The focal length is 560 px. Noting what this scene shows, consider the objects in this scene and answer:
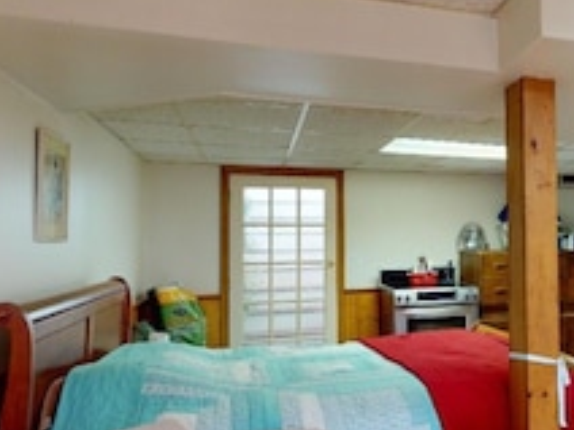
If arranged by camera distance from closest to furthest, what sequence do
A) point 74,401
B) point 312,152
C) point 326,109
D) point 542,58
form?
1. point 542,58
2. point 74,401
3. point 326,109
4. point 312,152

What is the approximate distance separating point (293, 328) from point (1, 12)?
157 inches

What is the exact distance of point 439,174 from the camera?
5587 mm

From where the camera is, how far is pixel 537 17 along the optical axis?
162cm

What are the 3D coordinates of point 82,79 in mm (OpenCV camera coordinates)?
(-689, -518, 2521)

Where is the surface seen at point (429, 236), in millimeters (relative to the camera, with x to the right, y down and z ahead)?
(1532, 223, 5568)

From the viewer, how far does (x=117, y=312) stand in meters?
3.91

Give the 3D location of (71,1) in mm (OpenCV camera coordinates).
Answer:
(-553, -623, 1928)

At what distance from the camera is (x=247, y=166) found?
18.2 ft

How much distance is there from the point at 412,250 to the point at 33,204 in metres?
3.59

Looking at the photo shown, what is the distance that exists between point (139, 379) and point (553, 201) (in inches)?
69.7

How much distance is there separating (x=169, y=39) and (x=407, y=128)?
78.4 inches

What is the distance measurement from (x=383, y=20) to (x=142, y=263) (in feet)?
13.1

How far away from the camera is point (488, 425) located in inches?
81.4

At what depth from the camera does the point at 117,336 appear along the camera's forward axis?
3.91 m

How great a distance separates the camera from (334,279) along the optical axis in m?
5.46

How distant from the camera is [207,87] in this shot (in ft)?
8.16

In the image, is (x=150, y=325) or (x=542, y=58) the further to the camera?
(x=150, y=325)

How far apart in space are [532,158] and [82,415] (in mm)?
1938

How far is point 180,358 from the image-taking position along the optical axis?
2769 mm

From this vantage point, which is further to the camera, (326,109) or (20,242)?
(326,109)

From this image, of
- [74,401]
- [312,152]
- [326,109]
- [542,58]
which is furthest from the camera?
[312,152]

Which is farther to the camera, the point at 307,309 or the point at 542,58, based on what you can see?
the point at 307,309
